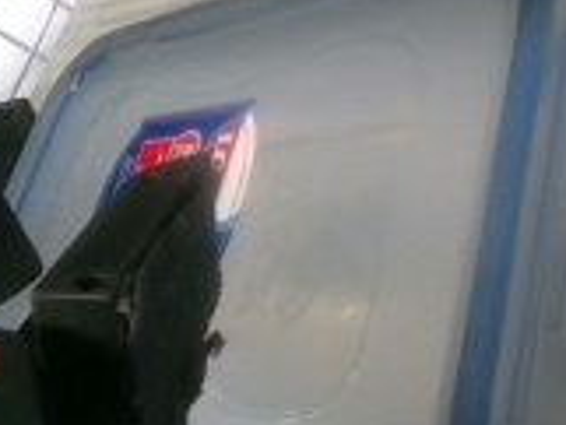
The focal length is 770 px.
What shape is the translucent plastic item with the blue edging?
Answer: It looks rectangular with rounded corners.
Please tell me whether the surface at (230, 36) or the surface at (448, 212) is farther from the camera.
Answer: the surface at (230, 36)
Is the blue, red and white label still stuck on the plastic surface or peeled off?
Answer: still stuck on
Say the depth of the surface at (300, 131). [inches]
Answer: 3.8 in
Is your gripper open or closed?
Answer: open
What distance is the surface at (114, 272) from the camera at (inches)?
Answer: 2.8 in
